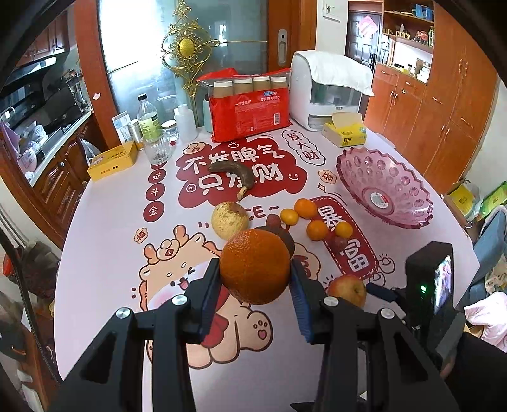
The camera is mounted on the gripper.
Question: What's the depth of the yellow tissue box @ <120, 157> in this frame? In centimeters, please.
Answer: 50.1 centimeters.

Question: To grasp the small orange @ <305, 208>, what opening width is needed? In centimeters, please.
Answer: 4.5 centimeters.

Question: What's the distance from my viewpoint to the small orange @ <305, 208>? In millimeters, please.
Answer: 363 millimeters.

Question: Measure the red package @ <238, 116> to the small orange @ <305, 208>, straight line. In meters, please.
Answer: 0.360 meters.

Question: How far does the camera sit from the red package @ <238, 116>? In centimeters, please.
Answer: 53.3 centimeters.

